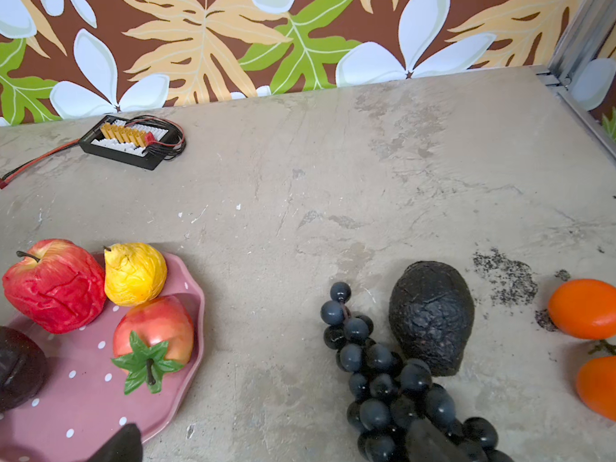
Which way should the gripper move sideways to line up with the pink fruit bowl at pixel column 42, row 439, left or right?
(A) left (B) right
Answer: A
To get to the dark purple fruit at pixel column 479, row 431 in this view, which way must the pink fruit bowl at pixel column 42, row 439 slide, left or right?
(A) right (B) left
Answer: A
As seen in the frame, should the red apple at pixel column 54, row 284 be carried up or down to reach the dark purple fruit at pixel column 479, row 431?
(A) down (B) up
Answer: A
Moving right, would the gripper be retreating from the red apple?
(A) Yes (B) No
Answer: A
Considering only the image's vertical axis, to reach the red apple, which way does the pink fruit bowl at pixel column 42, row 439 need to move?
(A) down (B) up
Answer: B
